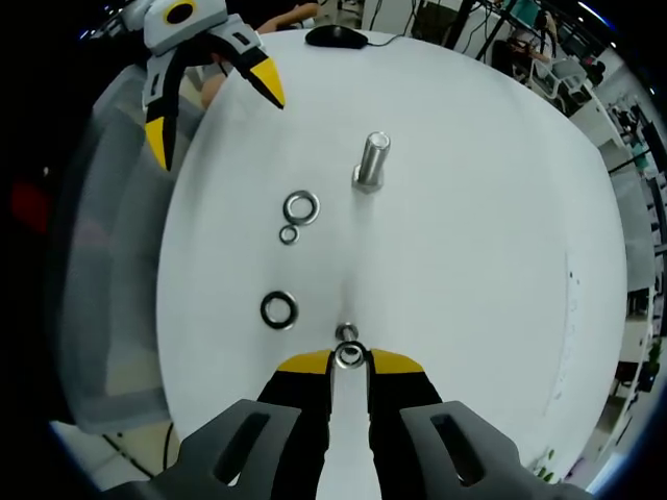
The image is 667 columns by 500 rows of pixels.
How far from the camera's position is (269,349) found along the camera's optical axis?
18.7cm

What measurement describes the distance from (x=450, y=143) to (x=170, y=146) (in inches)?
12.04

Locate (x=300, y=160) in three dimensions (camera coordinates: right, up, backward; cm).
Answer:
(-4.3, 9.9, -21.7)

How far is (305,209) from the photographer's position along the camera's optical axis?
20.8cm

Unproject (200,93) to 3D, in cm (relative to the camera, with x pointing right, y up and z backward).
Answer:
(-50.5, 57.9, -50.9)

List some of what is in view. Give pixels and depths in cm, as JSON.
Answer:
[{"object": "held small washer", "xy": [351, 357], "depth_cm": 12.6}]

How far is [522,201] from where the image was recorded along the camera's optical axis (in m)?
0.22

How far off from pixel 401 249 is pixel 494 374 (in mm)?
194

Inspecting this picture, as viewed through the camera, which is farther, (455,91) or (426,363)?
(455,91)

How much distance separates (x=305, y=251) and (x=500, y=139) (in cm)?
33.0

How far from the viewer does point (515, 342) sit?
0.19m

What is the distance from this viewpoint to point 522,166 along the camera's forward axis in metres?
0.23

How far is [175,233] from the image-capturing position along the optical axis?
20.0 cm

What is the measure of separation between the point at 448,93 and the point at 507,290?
300 mm

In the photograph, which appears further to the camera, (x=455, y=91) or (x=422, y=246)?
(x=455, y=91)

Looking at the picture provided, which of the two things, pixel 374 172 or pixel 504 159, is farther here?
pixel 504 159

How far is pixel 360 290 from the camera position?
0.20 metres

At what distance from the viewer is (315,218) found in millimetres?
206
